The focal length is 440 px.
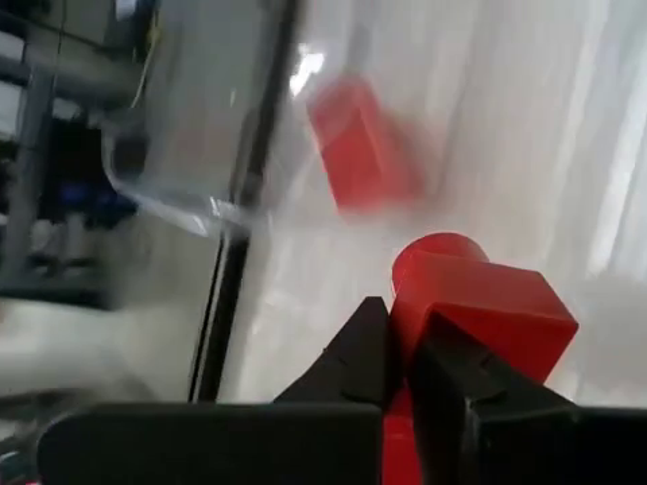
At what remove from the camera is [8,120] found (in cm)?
245.1

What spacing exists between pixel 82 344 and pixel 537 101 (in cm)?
310.1

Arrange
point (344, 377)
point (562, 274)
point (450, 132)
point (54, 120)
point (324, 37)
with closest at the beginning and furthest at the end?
point (344, 377), point (562, 274), point (450, 132), point (324, 37), point (54, 120)

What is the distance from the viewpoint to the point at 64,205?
245.8 centimetres

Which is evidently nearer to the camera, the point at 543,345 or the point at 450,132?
the point at 543,345

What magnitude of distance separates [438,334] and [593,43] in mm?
156

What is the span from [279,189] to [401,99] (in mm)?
107

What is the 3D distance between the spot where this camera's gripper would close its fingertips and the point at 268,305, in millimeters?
193

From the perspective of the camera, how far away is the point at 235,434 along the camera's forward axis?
0.04 m

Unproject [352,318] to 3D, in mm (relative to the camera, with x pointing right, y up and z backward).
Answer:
(6, -16, -92)

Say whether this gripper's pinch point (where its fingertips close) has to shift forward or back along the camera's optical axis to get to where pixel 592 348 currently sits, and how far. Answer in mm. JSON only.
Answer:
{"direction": "forward", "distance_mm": 46}

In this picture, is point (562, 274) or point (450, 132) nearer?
point (562, 274)

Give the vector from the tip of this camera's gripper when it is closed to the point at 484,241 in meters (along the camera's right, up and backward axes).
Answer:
(0.056, 0.021, -0.081)

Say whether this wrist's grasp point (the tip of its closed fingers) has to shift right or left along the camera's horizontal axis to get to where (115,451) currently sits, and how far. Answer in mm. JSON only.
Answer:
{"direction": "left", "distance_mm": 32}

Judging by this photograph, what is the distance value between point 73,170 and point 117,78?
833mm

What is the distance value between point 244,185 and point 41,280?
275.7cm

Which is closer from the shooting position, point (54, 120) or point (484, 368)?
point (484, 368)

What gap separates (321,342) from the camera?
10.05 inches

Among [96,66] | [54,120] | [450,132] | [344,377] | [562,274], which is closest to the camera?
[344,377]

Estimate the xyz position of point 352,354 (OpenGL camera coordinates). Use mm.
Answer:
(5, -19, -74)

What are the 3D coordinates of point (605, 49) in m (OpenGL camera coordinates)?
(0.110, 0.076, -0.165)

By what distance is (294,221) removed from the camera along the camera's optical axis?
287mm

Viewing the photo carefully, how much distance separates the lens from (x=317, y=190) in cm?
27.6

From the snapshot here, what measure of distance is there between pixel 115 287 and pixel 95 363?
48.5 cm

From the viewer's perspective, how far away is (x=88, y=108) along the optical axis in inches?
104.32

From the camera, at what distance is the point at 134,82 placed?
2.87m

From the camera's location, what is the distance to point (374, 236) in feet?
0.78
